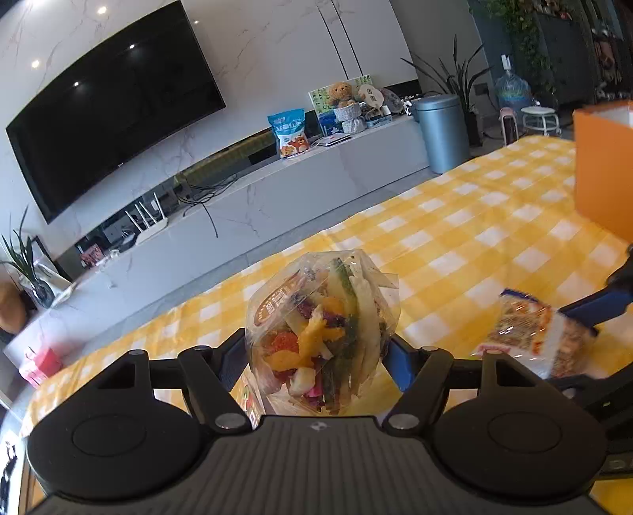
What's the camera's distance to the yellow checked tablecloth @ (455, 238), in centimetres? 28.4 cm.
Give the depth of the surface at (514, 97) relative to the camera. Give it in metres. 1.485 m.
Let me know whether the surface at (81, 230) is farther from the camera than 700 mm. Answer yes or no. Yes.
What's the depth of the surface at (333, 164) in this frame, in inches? 53.1 in.
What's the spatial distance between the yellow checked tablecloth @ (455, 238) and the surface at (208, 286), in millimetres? 1189 mm.
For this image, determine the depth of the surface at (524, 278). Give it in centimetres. 20.5 cm.
